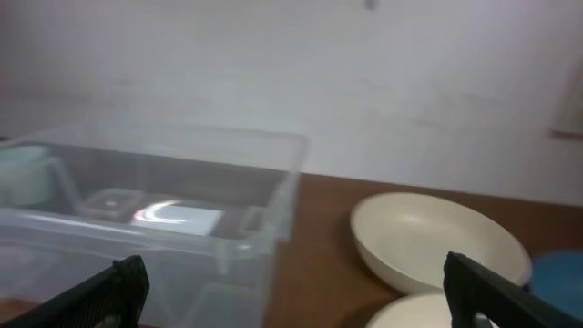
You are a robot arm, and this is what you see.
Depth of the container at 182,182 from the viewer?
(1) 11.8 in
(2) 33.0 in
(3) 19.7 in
(3)
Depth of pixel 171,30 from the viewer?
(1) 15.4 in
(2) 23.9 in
(2)
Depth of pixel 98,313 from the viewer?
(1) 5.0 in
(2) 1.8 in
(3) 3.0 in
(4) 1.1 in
(3)
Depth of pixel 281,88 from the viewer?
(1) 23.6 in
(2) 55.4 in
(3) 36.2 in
(1)
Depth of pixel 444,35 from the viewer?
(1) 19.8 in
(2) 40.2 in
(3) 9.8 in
(1)
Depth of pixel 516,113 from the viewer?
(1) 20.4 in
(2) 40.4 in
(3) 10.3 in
(1)
